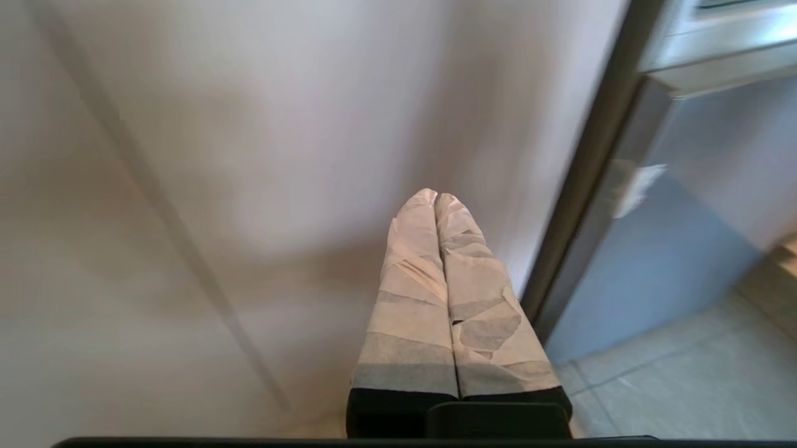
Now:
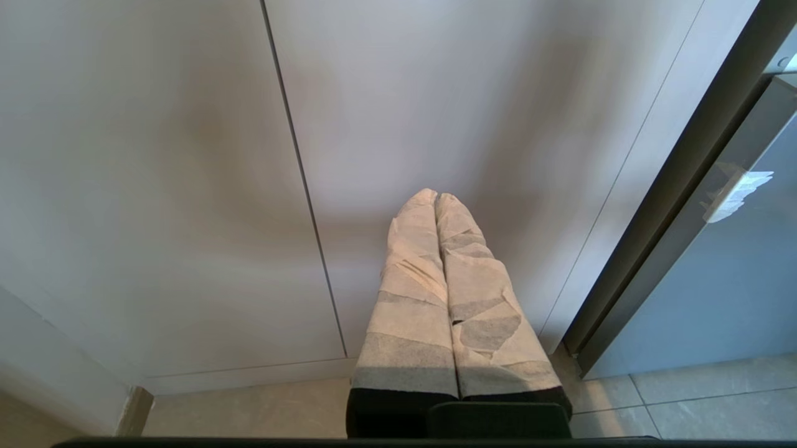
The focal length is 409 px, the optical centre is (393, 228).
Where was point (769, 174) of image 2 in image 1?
[662, 166]
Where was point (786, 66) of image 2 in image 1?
[655, 63]
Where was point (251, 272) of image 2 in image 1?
[147, 354]
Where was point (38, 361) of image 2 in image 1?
out of view
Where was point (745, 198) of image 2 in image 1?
[644, 191]
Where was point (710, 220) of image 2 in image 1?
[616, 216]
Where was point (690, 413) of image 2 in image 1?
[630, 386]
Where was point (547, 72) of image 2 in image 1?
[431, 96]
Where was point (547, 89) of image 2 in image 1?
[436, 113]
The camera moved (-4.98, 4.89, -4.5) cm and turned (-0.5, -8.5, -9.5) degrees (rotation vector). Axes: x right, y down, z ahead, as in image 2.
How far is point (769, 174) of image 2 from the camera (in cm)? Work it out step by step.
Match in image 1: (662, 166)
Lens distortion: small
With the camera's turn undone = (662, 166) rotated by (0.5, 8.5, 9.5) degrees = (767, 211)
Parallax in y = 211 - 174 = 37 px
Pixels from centre = 211 - 228 = -17 px
Depth = (focal length * move down - pixels from centre * move ahead) / parallax = (409 * 4.89 - (-17) * (-4.5)) / 37 = (2000.01 - 76.5) / 37 = 1923.51 / 37 = 52.0 cm
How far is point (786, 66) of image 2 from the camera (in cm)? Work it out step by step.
Match in image 1: (655, 63)
Lens distortion: small
With the camera's turn undone = (655, 63) rotated by (0.5, 8.5, 9.5) degrees = (780, 95)
Parallax in y = 95 - 66 = 29 px
Pixels from centre = 95 - 228 = -133 px
Depth = (focal length * move down - pixels from centre * move ahead) / parallax = (409 * 4.89 - (-133) * (-4.5)) / 29 = (2000.01 - 598.5) / 29 = 1401.51 / 29 = 48.3 cm
